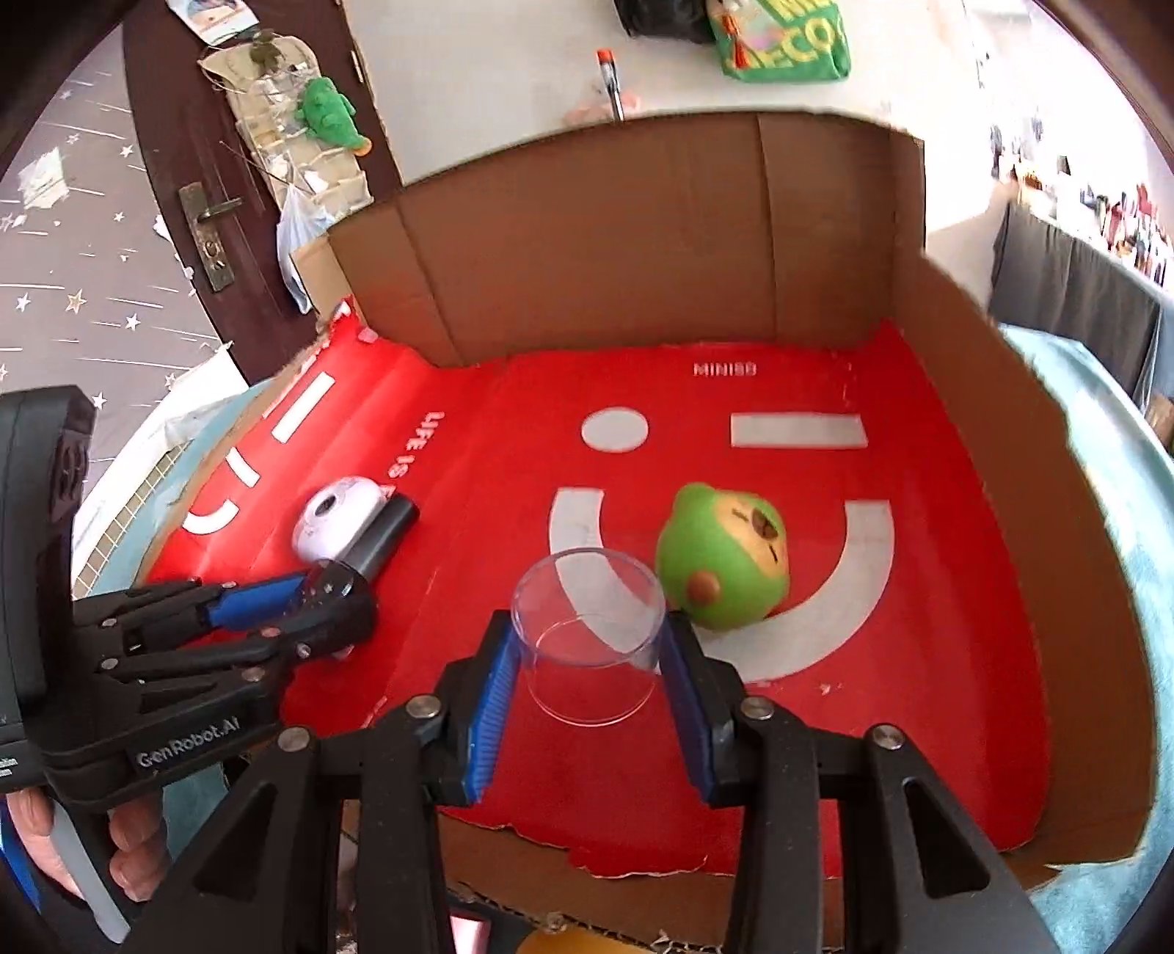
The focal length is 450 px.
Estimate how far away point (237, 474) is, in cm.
20.3
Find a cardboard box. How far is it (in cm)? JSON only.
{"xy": [723, 227], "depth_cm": 19.2}
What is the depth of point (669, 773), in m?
0.112
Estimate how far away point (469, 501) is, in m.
0.203
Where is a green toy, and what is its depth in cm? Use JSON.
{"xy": [723, 568], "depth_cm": 11.3}
